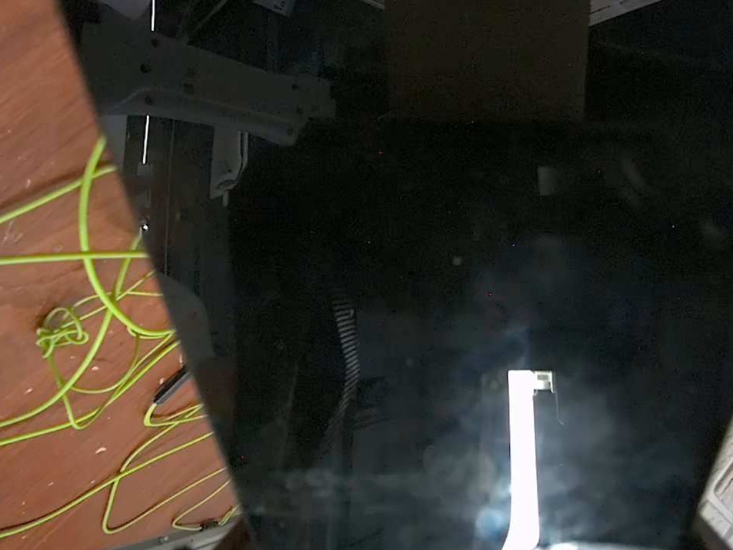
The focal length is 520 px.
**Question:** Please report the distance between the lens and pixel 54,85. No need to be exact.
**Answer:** About 7 inches.

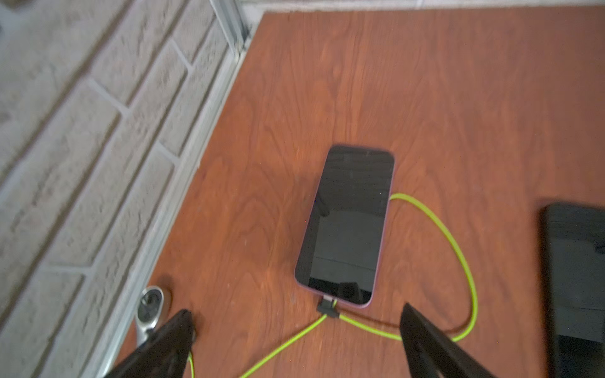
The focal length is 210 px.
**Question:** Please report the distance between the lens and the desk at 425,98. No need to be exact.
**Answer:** About 10 inches.

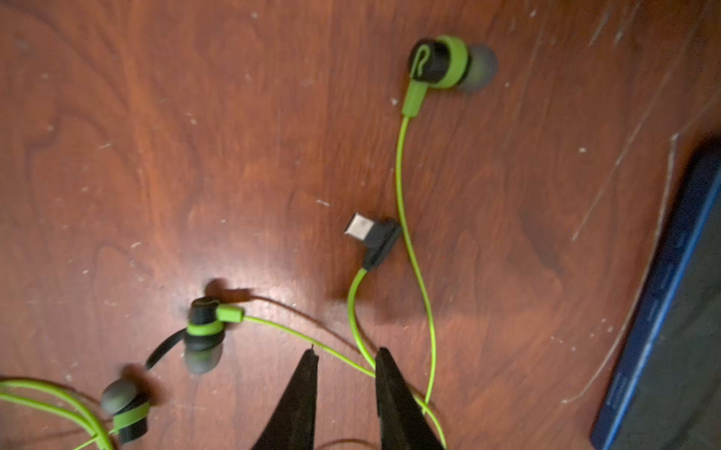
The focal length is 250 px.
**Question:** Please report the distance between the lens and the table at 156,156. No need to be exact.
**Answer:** About 3 inches.

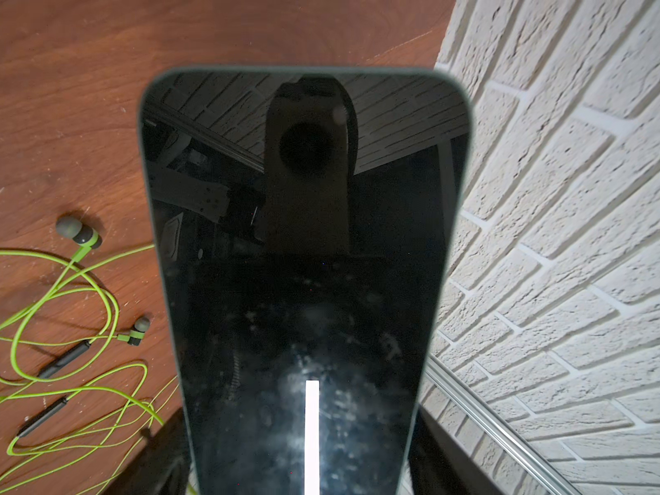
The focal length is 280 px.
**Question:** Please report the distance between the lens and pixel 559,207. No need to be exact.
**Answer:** About 15 inches.

